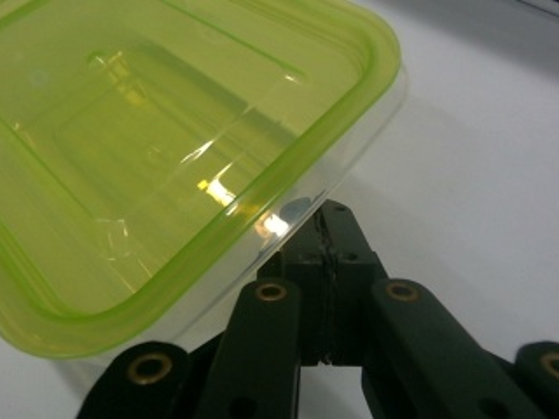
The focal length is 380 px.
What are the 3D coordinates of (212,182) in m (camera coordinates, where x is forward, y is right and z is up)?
(0.140, -0.025, 0.010)

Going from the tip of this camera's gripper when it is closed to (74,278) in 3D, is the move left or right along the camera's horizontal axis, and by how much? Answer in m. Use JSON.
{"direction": "left", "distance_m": 0.072}

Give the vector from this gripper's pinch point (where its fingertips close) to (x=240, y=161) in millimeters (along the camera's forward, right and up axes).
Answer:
(34, -24, 25)

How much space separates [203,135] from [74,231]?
61 millimetres

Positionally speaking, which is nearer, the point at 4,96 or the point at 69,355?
the point at 69,355

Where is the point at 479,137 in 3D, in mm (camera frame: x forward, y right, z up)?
(147, 78, 28)

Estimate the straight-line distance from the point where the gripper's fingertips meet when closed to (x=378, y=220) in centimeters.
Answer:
3.4

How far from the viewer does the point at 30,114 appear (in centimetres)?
17.2

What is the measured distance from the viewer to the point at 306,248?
84mm

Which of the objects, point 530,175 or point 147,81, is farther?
point 147,81

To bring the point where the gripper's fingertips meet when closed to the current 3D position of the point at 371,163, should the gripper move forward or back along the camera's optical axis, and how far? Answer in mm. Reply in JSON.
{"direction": "forward", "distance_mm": 33}

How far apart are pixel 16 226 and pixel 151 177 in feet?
0.164

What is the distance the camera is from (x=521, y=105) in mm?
152

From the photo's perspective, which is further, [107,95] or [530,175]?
[107,95]

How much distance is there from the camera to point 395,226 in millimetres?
133

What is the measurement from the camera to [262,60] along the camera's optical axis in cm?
17.6

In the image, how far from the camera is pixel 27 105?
0.575 ft

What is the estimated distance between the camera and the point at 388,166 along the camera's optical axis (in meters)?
0.144

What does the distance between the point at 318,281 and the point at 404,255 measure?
61mm

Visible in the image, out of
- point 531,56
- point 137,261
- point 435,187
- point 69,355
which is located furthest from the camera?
point 531,56

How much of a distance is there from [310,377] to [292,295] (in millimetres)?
55

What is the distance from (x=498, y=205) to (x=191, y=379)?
0.400 ft

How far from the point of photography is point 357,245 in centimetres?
8.2

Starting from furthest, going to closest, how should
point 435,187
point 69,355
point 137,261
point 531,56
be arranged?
1. point 531,56
2. point 435,187
3. point 137,261
4. point 69,355

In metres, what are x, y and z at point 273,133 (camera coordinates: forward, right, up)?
(0.154, -0.002, 0.031)

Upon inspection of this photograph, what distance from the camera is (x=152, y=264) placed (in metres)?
0.117
